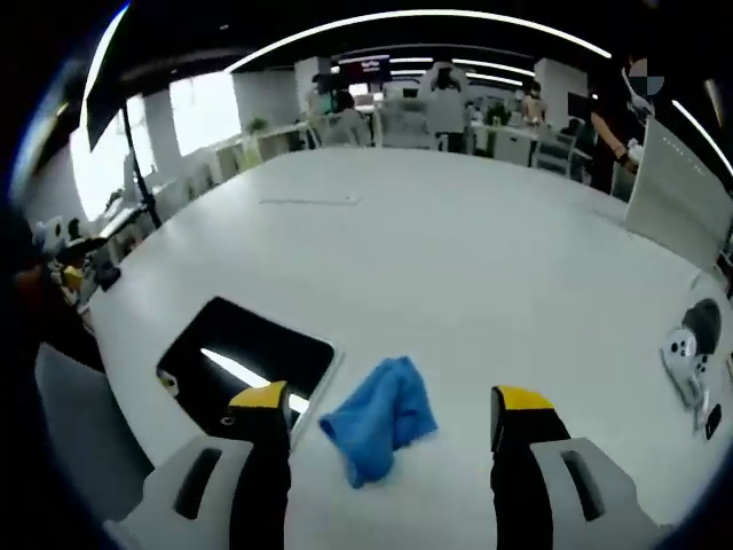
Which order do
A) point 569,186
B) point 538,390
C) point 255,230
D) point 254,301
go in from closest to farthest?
1. point 538,390
2. point 254,301
3. point 255,230
4. point 569,186

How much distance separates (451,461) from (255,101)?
6819 millimetres

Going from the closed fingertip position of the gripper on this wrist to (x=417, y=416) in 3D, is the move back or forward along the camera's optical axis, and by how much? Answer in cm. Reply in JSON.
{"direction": "forward", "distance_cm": 5.2}

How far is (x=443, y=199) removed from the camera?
515mm

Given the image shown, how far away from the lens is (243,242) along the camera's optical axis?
431mm

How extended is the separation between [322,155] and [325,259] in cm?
83.0

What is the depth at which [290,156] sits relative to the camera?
105.8 centimetres

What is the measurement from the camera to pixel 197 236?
483mm

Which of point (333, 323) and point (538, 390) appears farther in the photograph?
point (333, 323)

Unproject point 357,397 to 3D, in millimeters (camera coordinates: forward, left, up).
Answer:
(194, 19, -102)

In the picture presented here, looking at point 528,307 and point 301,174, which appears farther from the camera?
point 301,174

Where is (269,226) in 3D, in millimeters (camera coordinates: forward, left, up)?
(468, 233, 115)

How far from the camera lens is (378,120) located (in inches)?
62.77

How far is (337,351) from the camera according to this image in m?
0.24

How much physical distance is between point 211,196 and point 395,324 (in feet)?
2.96

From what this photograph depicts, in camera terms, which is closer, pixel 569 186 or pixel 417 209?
pixel 417 209

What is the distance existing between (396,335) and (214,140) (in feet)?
19.14

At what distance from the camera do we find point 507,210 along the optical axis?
480mm

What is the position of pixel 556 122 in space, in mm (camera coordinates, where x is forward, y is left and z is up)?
(2756, -3170, 2852)

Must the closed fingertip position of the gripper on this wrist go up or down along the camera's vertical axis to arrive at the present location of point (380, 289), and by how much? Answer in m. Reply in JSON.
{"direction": "up", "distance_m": 0.044}

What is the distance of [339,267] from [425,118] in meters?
1.71

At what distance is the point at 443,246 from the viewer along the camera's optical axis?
37.6cm

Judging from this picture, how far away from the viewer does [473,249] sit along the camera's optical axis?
1.213ft

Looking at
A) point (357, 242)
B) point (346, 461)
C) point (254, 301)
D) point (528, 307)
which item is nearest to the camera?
point (346, 461)

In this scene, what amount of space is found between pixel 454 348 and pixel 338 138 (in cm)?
212.2

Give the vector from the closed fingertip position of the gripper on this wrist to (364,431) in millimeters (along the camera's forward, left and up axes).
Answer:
(26, 22, -56)

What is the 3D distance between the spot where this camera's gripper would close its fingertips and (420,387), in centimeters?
8.3
